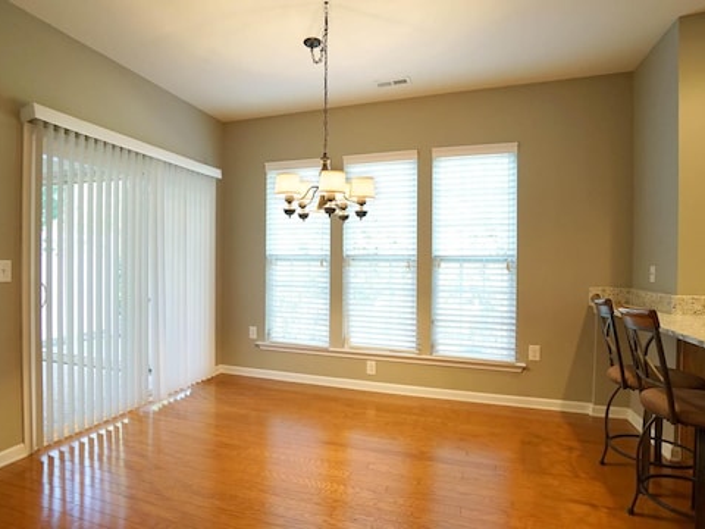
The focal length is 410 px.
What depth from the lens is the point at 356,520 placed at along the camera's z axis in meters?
2.02

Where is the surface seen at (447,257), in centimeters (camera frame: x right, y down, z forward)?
(87, -6, 392)

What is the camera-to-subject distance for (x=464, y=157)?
153 inches

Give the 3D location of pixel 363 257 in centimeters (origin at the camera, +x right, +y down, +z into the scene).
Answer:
(9, -7, 414)

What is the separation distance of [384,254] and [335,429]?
5.63 feet

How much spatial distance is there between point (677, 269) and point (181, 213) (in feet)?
12.8

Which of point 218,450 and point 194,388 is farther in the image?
point 194,388

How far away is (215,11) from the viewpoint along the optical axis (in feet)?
8.38

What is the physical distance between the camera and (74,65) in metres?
2.81

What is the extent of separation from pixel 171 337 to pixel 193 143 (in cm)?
196

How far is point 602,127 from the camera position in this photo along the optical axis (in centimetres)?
363

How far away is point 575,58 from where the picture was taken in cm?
333

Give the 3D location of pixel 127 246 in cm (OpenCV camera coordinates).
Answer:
(-184, -15, 320)

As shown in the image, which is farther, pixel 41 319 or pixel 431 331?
pixel 431 331

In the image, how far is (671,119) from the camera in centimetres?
290

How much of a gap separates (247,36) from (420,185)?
1.97 metres

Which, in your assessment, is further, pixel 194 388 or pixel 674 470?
pixel 194 388

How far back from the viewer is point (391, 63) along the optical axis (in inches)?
131

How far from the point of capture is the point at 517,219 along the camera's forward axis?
3.77m

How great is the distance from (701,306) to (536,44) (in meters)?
2.06

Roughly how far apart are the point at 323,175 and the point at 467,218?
1.91m
